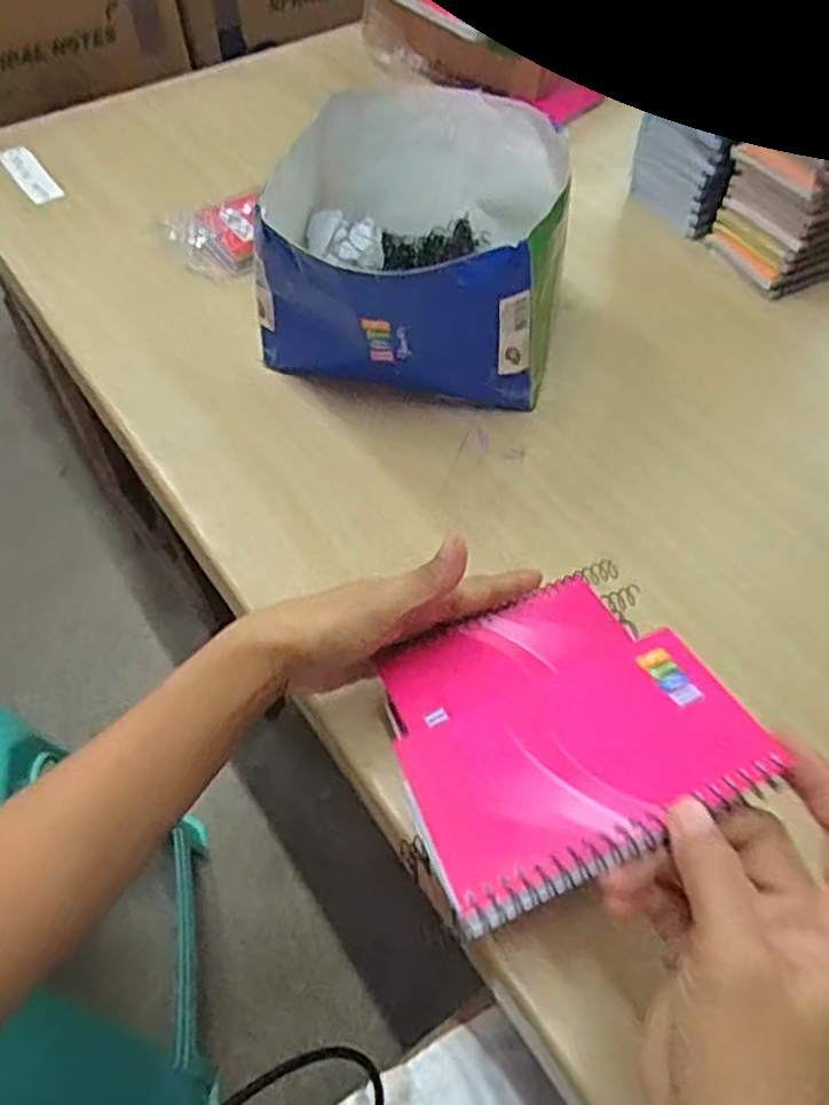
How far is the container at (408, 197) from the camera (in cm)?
59.5
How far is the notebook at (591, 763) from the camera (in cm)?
30.4
